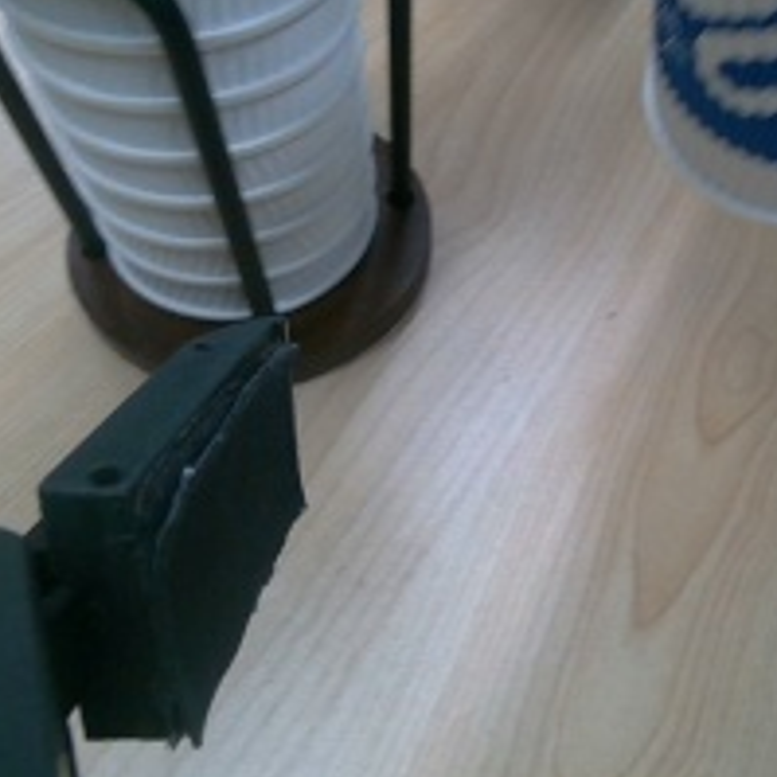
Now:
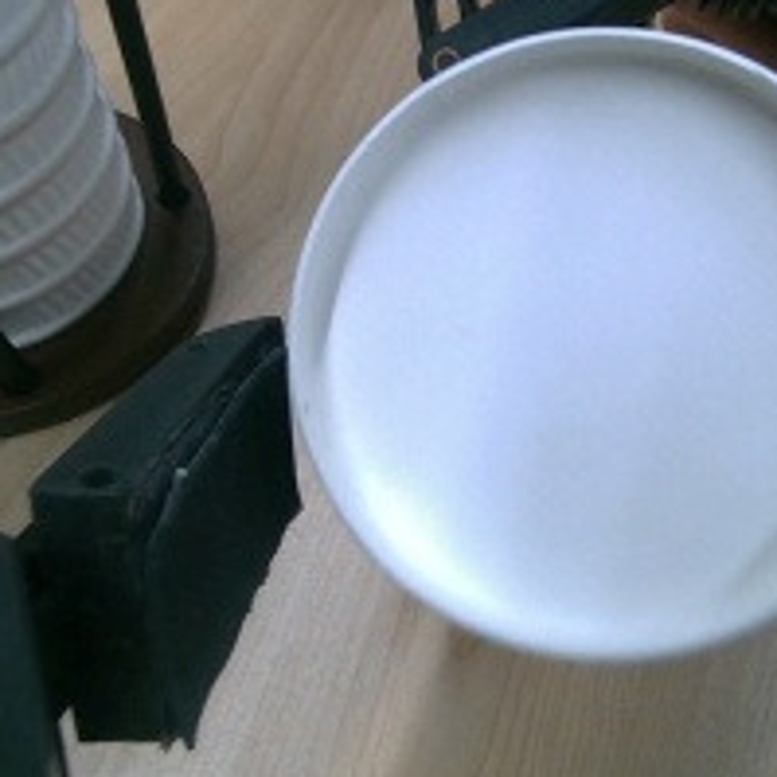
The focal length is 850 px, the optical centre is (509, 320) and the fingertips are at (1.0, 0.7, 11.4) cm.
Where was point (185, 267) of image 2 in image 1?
[409, 259]
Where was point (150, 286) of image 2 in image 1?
[379, 272]
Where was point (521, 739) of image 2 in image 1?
[697, 706]
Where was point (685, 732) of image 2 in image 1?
out of view
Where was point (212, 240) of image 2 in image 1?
[429, 239]
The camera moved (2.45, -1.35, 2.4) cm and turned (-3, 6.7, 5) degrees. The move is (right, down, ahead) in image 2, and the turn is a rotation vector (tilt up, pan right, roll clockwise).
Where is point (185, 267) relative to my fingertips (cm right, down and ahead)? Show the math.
Match in image 1: (409, 259)
Lens distortion: small
With the camera's turn undone = (409, 259) rotated by (3, -6.7, -5) degrees = (299, 226)
Parallax in x = 299 - 185 = 114 px
Pixels from centre = 299 - 509 = -210 px
Depth = (focal length * move right - pixels from centre * move ahead) / parallax = (850 * 2.45 - (-210) * 2.4) / 114 = (2082.5 - (-504)) / 114 = 2586.5 / 114 = 22.7 cm
Right of the camera = (x - centre x) * depth / focal length = (185 - 509) * 22.7 / 850 = -8.7 cm
Down from the camera = (y - centre y) * depth / focal length = (267 - 320) * 22.7 / 850 = -1.4 cm
Offset = (right, down, depth) - fingertips = (-8.7, -1.4, 22.7) - (1.0, 0.7, 11.4) = (-9.7, -2.1, 11.3) cm
Between the fingers? no
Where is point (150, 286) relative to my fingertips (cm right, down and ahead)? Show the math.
Match in image 1: (379, 272)
Lens distortion: small
With the camera's turn undone = (379, 272) rotated by (3, -6.7, -5) degrees = (268, 242)
Parallax in x = 268 - 150 = 118 px
Pixels from centre = 268 - 509 = -241 px
Depth = (focal length * move right - pixels from centre * move ahead) / parallax = (850 * 2.45 - (-241) * 2.4) / 118 = (2082.5 - (-578.4)) / 118 = 2660.9 / 118 = 22.6 cm
Right of the camera = (x - centre x) * depth / focal length = (150 - 509) * 22.6 / 850 = -9.5 cm
Down from the camera = (y - centre y) * depth / focal length = (286 - 320) * 22.6 / 850 = -0.9 cm
Offset = (right, down, depth) - fingertips = (-9.5, -0.9, 22.6) - (1.0, 0.7, 11.4) = (-10.5, -1.6, 11.2) cm
Between the fingers? no
